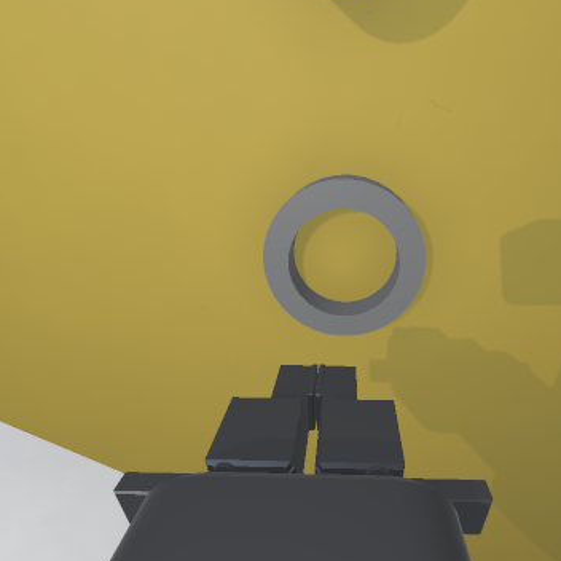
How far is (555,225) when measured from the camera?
8.28 inches

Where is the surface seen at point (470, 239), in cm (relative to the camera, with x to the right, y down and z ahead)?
(13.7, -2.7, 22.7)

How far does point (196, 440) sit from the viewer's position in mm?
360

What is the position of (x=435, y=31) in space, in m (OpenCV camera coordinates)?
(0.088, -0.134, 0.195)

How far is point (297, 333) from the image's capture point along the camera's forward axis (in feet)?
0.94

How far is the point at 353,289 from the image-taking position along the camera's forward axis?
10.23 inches

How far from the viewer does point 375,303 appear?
24.0cm

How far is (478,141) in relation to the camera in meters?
0.21

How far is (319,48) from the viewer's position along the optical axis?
0.21m

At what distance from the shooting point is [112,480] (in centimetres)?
52.7

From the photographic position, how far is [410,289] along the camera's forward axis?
8.85 inches
